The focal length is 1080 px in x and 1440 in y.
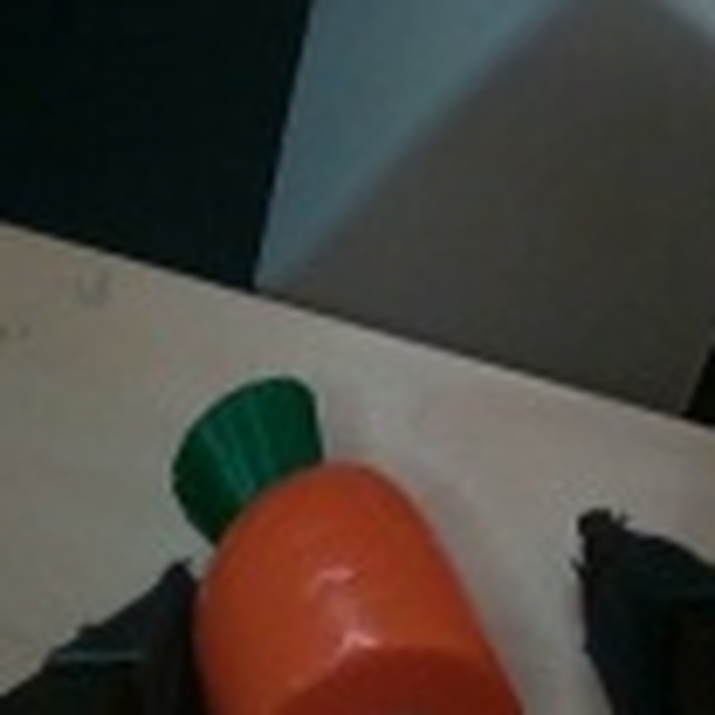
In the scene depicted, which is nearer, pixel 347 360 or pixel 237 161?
pixel 347 360

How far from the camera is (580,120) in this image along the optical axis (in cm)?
17.2

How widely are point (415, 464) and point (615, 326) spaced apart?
85 millimetres

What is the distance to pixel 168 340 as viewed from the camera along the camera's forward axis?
0.160m

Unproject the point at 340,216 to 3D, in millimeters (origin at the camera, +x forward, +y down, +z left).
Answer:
(216, -21, 3)

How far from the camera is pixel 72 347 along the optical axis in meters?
0.161

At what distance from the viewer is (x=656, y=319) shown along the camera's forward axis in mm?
216

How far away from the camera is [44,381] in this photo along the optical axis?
160 millimetres

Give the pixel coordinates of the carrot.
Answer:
(374, 684)

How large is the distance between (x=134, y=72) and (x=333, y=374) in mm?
167

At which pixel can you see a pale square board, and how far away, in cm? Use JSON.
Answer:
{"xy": [113, 402], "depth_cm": 15.8}

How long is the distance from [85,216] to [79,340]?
0.135 metres

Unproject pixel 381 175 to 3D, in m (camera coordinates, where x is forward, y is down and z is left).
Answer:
(0.201, -0.025, -0.005)

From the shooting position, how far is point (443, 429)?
0.152 metres

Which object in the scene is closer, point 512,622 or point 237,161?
point 512,622

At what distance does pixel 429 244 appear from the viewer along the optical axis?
8.36 inches

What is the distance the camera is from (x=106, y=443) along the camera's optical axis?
157 mm

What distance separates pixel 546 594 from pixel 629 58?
2.37 inches
